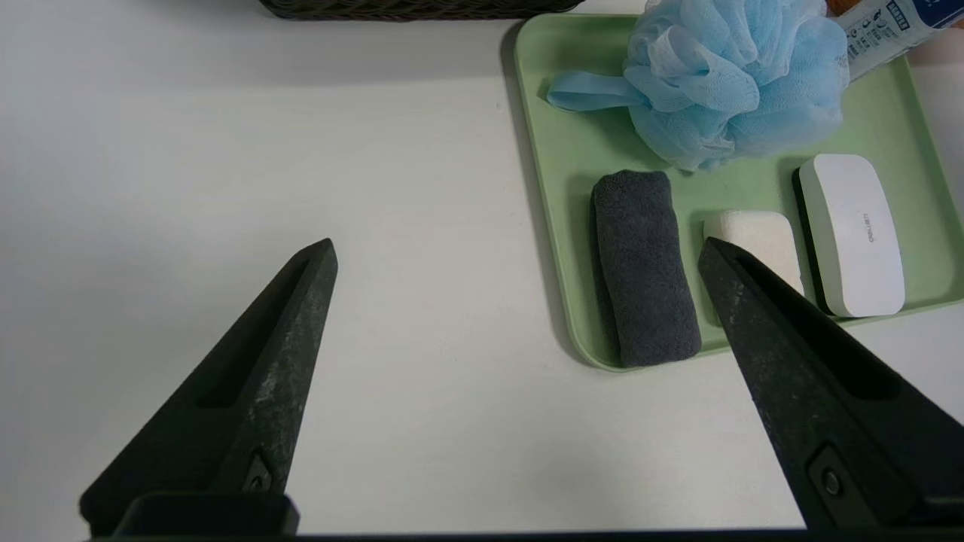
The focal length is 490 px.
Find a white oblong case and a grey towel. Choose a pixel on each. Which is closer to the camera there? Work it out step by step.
White oblong case: pixel (851, 232), depth ≈ 36.4 cm
Grey towel: pixel (643, 297), depth ≈ 30.3 cm
Depths: 30.3 < 36.4
Closer: grey towel
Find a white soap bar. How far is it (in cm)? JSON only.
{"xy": [757, 232], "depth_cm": 34.7}
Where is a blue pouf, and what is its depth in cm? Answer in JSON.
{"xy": [738, 74], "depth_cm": 28.0}
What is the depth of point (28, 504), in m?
0.249
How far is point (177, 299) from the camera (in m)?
0.282
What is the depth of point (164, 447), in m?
0.067
